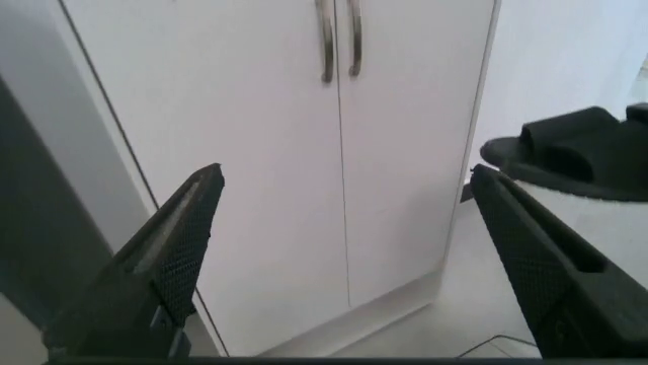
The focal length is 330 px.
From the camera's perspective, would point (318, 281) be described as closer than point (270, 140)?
No

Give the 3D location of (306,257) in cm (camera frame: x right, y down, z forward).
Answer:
(-3.3, 13.1, 61.3)

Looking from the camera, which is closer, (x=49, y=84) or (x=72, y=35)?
(x=72, y=35)

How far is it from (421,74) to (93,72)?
444mm

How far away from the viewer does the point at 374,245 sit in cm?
69.3

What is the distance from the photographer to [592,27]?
101.5 cm

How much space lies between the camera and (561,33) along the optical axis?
3.194 feet

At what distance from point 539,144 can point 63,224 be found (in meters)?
0.730

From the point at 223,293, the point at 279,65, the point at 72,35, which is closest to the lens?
the point at 72,35

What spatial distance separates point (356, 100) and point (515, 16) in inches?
27.12

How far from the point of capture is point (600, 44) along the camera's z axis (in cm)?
107.5

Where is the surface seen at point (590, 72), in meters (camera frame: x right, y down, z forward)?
(0.944, -0.405, 1.141)

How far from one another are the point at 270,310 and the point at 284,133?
1.228ft

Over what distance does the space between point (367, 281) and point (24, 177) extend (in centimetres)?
66.1

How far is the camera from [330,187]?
0.554 meters

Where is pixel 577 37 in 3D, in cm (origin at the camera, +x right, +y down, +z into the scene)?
(79.5, -47.0, 101.1)

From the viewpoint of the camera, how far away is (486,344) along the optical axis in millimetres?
818

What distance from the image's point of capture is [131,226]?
0.724 m

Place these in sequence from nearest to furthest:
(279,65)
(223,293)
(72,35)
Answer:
(72,35), (279,65), (223,293)

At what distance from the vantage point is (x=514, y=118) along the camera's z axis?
3.638ft

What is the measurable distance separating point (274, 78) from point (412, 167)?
12.91 inches

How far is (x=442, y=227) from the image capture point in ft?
2.575

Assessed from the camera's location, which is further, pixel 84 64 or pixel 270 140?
pixel 270 140
